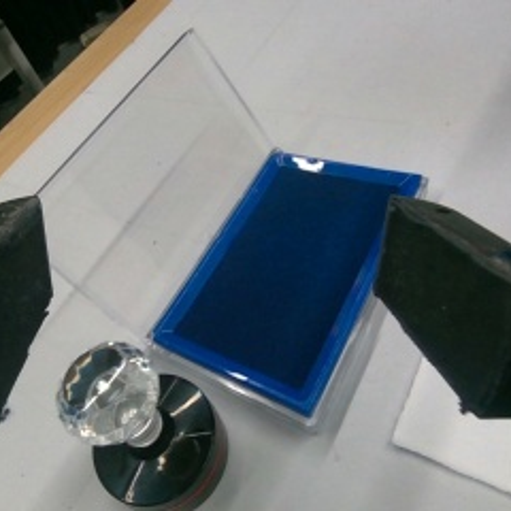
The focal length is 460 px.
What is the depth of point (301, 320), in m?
0.202
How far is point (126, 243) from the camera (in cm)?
23.1
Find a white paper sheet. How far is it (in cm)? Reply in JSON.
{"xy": [486, 448], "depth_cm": 16.4}
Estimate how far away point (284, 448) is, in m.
0.187
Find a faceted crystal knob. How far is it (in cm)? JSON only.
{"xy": [109, 416], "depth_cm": 14.0}
